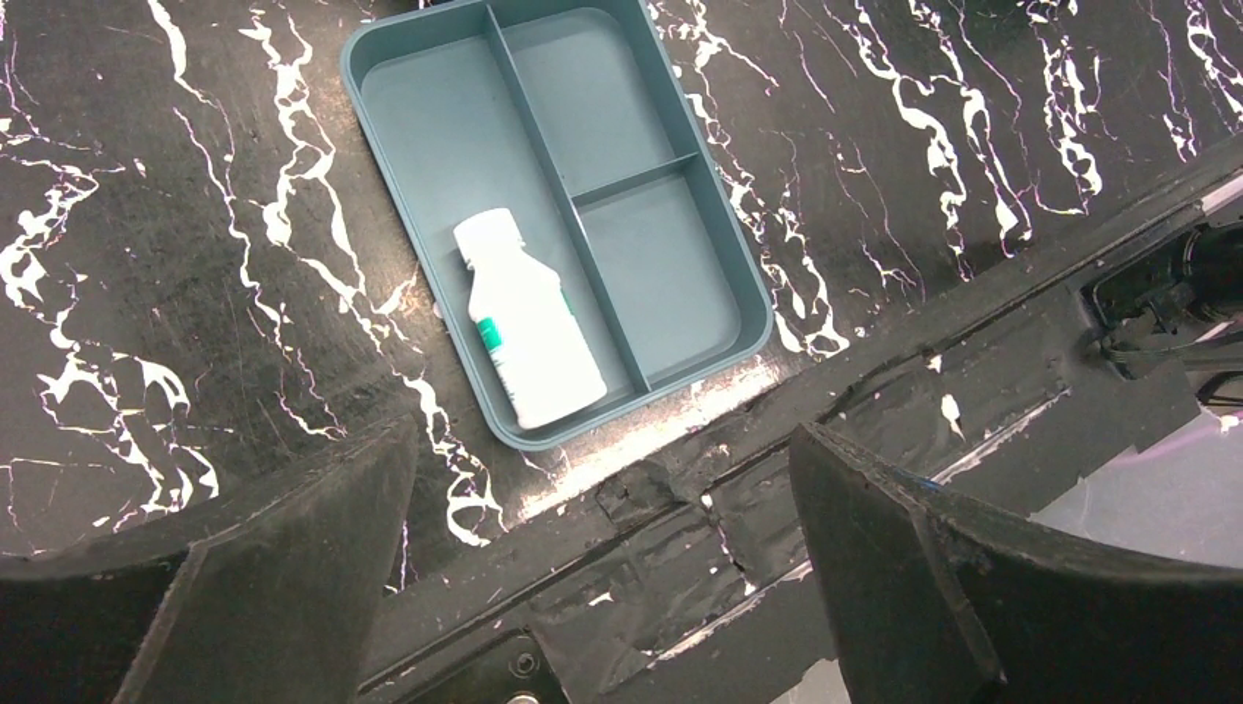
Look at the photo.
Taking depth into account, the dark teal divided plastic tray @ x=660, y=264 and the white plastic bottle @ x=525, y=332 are 9.6 cm apart.
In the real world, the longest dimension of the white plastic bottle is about 10.0 cm.
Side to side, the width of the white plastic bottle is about 4.2 cm.
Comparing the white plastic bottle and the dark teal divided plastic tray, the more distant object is the dark teal divided plastic tray.
